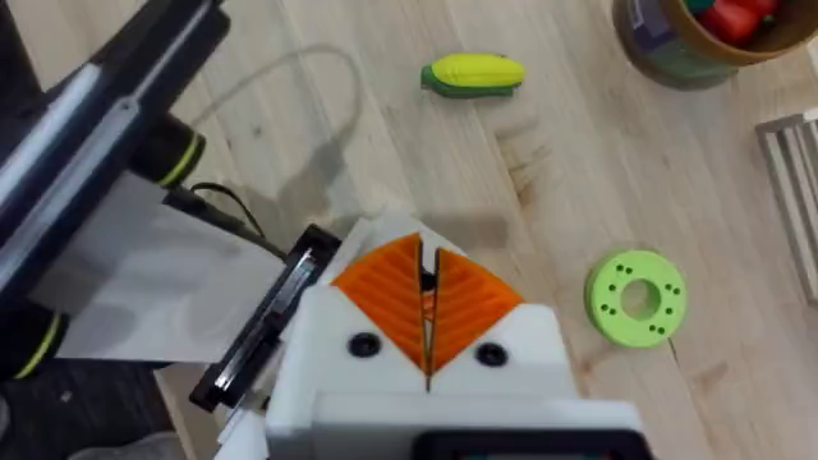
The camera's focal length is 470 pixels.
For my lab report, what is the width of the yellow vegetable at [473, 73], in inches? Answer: 1.5in.
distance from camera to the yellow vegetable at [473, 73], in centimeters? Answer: 39.6cm.
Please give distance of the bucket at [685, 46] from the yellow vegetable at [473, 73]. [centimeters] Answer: 16.6cm.
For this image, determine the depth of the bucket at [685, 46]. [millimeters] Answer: 366mm.
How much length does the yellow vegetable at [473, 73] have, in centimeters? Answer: 9.2cm.
